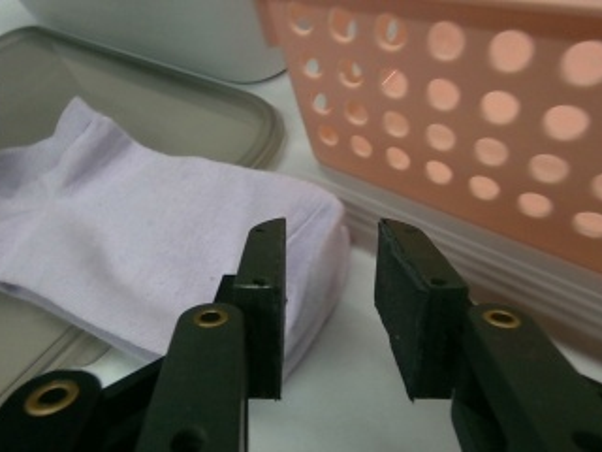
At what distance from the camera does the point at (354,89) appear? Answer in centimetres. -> 13 centimetres.
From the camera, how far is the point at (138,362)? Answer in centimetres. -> 13 centimetres.
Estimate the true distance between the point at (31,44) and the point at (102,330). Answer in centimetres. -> 31 centimetres.
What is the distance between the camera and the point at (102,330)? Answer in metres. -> 0.13 metres.
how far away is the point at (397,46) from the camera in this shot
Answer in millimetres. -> 107 millimetres.
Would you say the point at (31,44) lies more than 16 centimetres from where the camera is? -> Yes.
